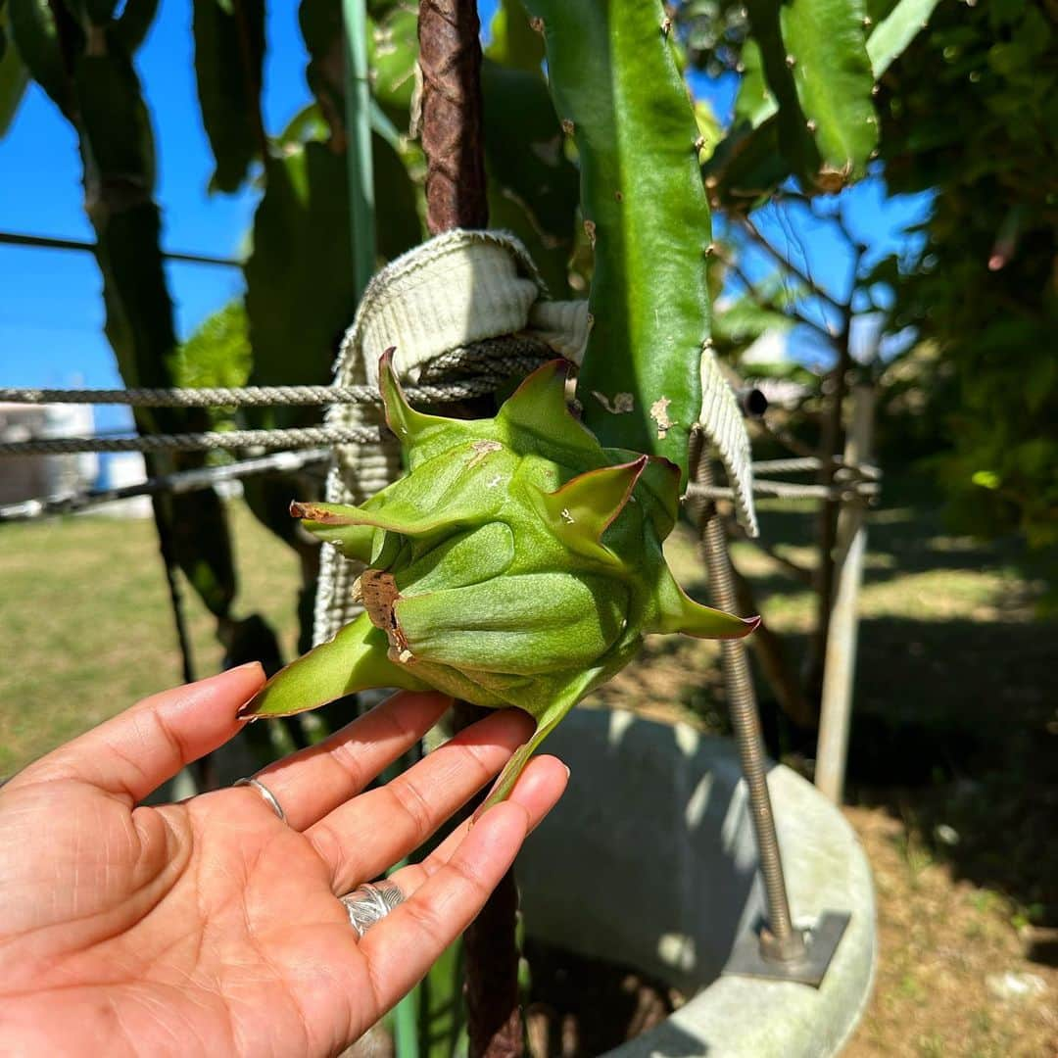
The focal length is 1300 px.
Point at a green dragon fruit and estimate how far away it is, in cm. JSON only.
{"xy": [501, 565], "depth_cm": 34.7}
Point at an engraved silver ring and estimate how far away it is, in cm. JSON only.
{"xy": [371, 903], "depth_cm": 40.4}
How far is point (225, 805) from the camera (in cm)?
40.5
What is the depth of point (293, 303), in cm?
55.8
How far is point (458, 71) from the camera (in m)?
0.411
